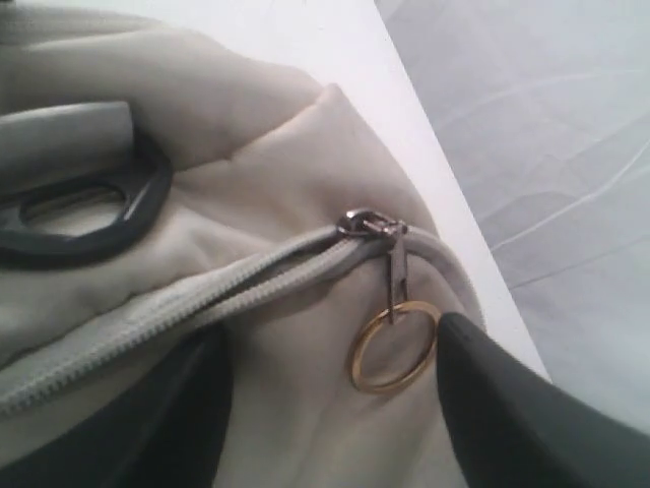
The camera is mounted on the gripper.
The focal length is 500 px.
### which one closer to camera, the spot at pixel (479, 450) or the spot at pixel (220, 39)?
the spot at pixel (479, 450)

### Where along the depth axis is the spot at pixel (634, 247), counting from the camera?
around 46.6cm

### Tell which is farther away: the spot at pixel (395, 114) or the spot at pixel (182, 316).
the spot at pixel (395, 114)

### If I'm looking through this camera, how far away is the spot at pixel (605, 378)?
around 49.5cm

### From the camera, how far is the spot at pixel (598, 35)?
around 47.3cm

### Can you measure the spot at pixel (479, 450) to the spot at pixel (182, 316)?
around 6.1cm

